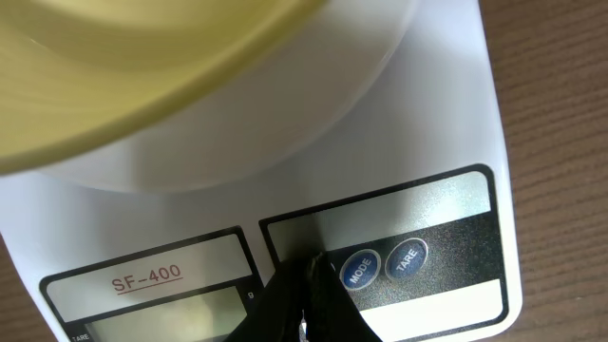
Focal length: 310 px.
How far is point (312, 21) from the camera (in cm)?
6.9
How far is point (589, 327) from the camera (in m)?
0.115
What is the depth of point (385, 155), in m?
0.085
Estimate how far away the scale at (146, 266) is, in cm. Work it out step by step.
Actual size ≈ 15.0 cm
Edge pixels: (7, 247), (506, 159)
Size in the image = √((506 − 7)² + (247 − 159)²) = 507 px
Depth = focal length × actual size / size in the image = 310 × 15.0 / 507 = 9.2 cm
